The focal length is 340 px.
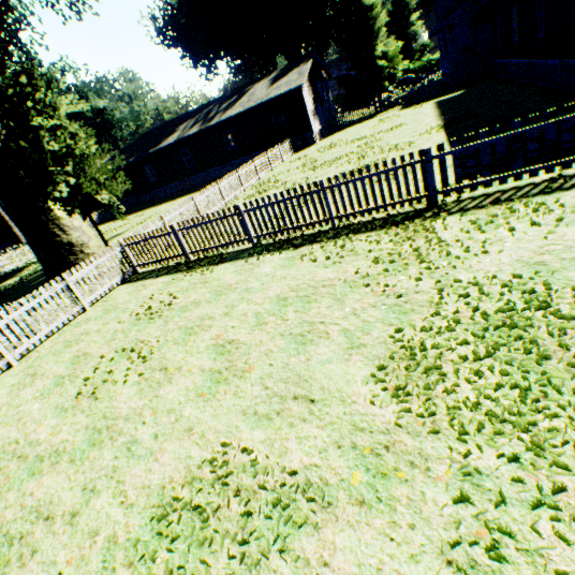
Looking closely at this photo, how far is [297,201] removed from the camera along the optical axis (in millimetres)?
9331

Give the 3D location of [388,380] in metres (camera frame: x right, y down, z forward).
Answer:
(1.17, 1.08, 3.98)

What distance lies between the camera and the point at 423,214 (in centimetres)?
789

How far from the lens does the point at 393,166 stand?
26.9ft

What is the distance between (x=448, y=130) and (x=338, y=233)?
33.7 ft

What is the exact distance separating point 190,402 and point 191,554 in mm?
2077

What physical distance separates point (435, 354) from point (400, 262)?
263 cm

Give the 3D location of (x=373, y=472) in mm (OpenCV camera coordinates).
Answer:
(778, 1676, 3076)

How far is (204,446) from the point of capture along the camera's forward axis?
399cm

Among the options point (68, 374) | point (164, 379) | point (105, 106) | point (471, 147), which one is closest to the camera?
point (164, 379)

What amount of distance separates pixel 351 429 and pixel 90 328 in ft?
26.3

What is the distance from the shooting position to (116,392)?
18.8 ft

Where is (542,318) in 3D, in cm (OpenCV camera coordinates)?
(293, 36, 407)

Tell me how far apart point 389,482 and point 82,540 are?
3.21m

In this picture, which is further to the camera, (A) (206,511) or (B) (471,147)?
(B) (471,147)

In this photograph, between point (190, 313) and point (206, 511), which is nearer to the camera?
point (206, 511)

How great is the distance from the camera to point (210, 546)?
2940 mm

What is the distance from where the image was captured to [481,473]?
9.08 ft

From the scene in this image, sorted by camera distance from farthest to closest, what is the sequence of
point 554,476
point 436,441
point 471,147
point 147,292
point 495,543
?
point 147,292 > point 471,147 > point 436,441 > point 554,476 > point 495,543

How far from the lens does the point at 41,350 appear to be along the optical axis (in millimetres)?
8783

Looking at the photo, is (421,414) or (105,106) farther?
(105,106)

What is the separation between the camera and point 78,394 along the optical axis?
6030 mm

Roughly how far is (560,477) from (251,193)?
59.9 ft
